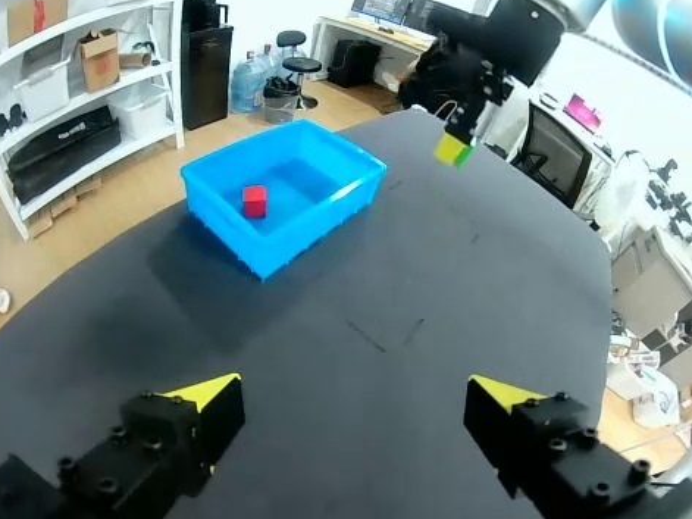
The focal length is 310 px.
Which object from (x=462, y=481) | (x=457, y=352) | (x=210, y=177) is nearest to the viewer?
(x=462, y=481)

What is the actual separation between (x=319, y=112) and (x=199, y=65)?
3.307 ft

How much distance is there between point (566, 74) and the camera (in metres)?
1.874

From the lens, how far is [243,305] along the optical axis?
31.6 cm

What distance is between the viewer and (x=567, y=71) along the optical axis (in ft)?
6.076

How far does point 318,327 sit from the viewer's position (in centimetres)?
31.8

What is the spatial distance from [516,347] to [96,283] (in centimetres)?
53.8

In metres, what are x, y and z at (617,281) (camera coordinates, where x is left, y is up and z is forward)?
(-1.370, -0.101, 1.110)

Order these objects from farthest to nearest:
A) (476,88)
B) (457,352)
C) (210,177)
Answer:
(210,177), (457,352), (476,88)

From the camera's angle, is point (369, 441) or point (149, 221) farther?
point (149, 221)

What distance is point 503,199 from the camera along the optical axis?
58.9 cm

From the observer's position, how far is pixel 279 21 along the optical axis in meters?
1.792

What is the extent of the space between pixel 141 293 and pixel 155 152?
5.493 feet

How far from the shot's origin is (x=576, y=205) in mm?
1152

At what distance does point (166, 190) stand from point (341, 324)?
1438mm

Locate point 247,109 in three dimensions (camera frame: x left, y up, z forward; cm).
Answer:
(70.6, 107.2, 194.9)

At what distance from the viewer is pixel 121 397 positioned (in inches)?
8.58

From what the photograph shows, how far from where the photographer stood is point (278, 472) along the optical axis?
0.712 feet

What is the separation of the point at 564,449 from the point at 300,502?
0.241m

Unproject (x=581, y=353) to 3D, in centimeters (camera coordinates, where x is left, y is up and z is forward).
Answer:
(-37.3, -14.7, 37.0)

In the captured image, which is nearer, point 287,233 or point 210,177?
point 287,233

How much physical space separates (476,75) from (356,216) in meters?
0.266

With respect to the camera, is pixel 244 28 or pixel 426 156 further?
pixel 244 28
